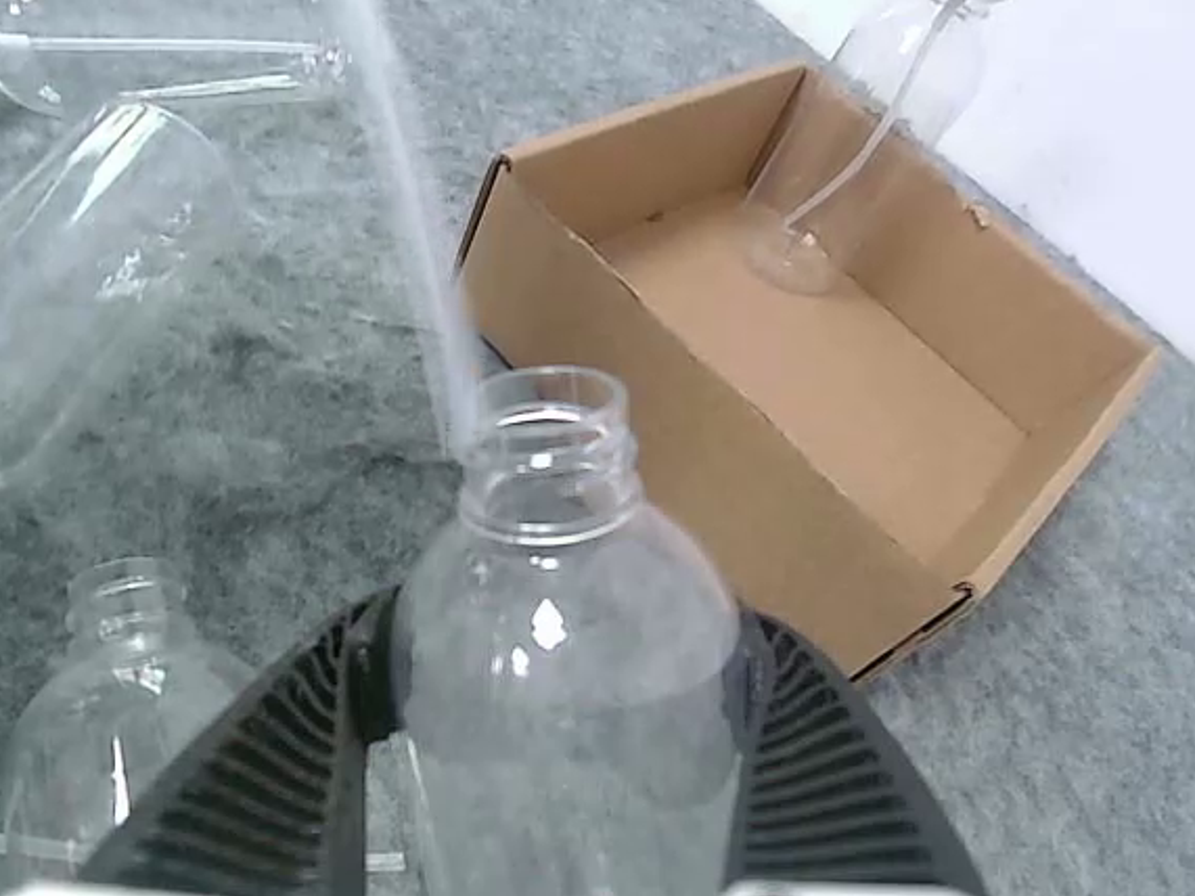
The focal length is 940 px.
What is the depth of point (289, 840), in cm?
8.7
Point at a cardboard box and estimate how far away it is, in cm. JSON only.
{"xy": [865, 442], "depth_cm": 30.4}
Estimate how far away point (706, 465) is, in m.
0.233
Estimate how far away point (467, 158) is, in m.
0.323
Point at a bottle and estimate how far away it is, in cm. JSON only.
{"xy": [568, 624], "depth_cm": 10.9}
